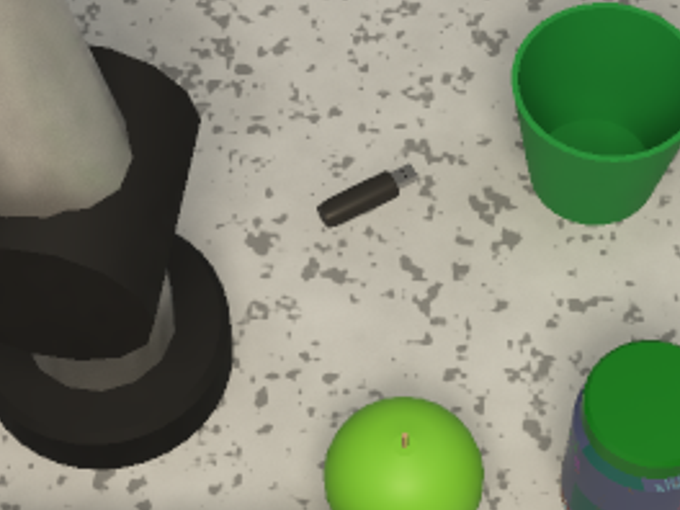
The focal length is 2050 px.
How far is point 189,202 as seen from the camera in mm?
996

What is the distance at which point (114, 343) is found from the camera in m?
0.829

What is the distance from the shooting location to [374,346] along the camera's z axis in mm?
955

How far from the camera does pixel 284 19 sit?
3.444 feet

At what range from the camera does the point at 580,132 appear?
100.8cm

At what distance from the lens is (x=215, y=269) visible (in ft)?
3.205

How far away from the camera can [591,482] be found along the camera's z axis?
856mm
